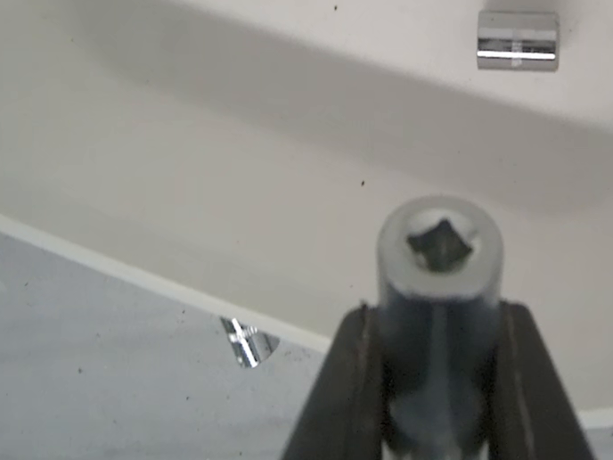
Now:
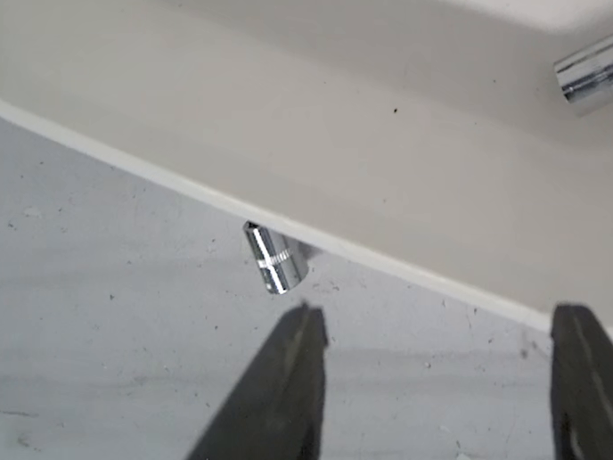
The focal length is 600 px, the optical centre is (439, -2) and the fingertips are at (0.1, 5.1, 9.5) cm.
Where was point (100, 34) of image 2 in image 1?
[63, 116]
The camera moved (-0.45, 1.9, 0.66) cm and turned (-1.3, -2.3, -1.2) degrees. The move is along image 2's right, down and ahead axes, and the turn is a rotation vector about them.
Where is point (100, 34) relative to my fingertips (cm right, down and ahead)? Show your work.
In image 1: (63, 116)
Lens distortion: small, but non-square pixels can throw off triangulation
Estimated depth ≈ 20.1 cm
Right of the camera = (x - centre x) · depth / focal length = (100 - 439) · 20.1 / 600 = -11.4 cm
Down from the camera = (y - centre y) · depth / focal length = (34 - (-2)) · 20.1 / 600 = 1.2 cm
Offset = (right, down, depth) - fingertips = (-11.4, 1.2, 20.1) - (0.1, 5.1, 9.5) = (-11.5, -3.9, 10.6) cm
Would closing now pinch that exact spot? no
